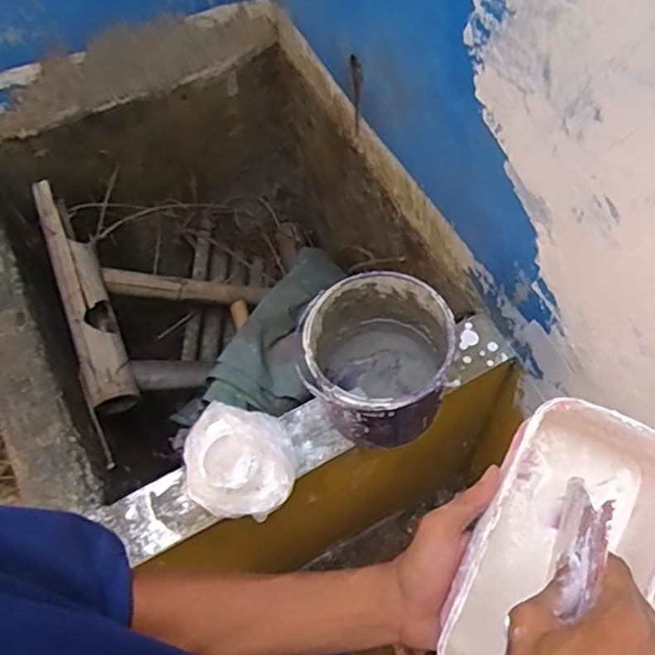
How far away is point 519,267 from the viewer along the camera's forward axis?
76.2 cm

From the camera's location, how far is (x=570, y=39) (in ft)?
1.648

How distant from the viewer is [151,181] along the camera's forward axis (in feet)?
4.743

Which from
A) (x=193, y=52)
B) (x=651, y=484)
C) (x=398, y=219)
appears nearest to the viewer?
(x=651, y=484)

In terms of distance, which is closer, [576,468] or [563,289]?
[576,468]

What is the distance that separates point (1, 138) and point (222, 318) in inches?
23.64

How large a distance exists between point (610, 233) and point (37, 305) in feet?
3.102

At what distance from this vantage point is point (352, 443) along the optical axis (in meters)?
0.857

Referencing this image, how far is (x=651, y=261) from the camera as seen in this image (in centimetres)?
50.7

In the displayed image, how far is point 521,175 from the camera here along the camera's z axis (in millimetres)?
664

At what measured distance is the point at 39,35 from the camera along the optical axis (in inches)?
45.22

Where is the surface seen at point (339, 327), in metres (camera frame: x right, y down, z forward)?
(0.023, 0.001, 0.820)

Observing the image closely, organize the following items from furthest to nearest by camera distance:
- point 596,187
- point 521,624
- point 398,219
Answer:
point 398,219 → point 596,187 → point 521,624

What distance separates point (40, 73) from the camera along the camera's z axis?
118.1cm

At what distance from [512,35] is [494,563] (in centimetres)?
49.6

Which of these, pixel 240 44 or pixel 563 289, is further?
pixel 240 44

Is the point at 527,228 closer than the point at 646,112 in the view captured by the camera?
No

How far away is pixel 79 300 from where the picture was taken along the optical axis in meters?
1.146

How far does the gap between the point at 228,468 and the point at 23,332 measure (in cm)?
45.5

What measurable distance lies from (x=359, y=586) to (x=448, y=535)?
0.246ft

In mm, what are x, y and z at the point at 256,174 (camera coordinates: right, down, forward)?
(-170, -396, 1602)

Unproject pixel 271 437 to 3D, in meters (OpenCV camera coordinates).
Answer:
(-0.069, 0.151, 0.808)

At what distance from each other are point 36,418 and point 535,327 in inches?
29.45
